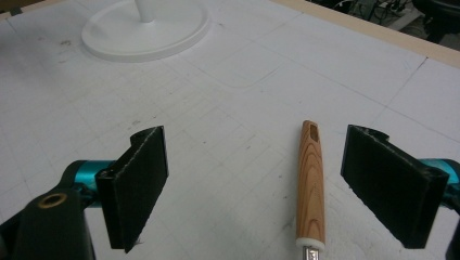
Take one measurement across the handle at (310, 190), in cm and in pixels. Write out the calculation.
Actual size ~ 2.0 cm
Edge pixels: (297, 190), (323, 190)
Size in the image = 323 - 297 = 26 px
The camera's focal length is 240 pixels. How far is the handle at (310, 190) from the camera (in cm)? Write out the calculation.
Distance from the camera = focal length * actual size / size in the image = 240 * 2.0 / 26 = 18.5 cm
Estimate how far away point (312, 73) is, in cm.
29.6
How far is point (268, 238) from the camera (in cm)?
17.3
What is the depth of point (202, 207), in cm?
19.0
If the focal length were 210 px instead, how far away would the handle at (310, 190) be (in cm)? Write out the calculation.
Distance from the camera = focal length * actual size / size in the image = 210 * 2.0 / 26 = 16.2 cm
